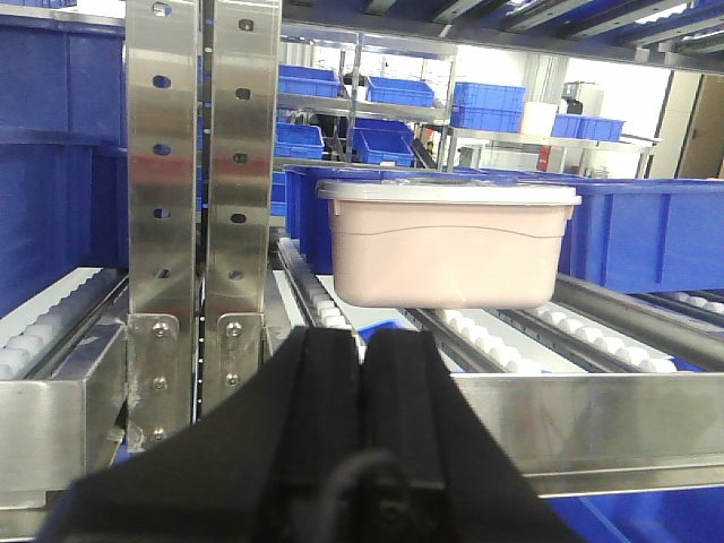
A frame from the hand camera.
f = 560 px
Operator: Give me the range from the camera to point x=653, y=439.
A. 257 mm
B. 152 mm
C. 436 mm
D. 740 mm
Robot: C
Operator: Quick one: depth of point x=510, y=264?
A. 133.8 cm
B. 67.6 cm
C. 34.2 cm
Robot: B
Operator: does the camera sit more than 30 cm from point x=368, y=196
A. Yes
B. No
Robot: A
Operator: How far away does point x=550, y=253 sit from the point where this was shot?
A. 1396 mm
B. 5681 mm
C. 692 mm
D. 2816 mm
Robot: C
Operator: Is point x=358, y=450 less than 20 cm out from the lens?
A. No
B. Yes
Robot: B
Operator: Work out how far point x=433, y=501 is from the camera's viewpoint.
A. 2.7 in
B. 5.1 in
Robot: A
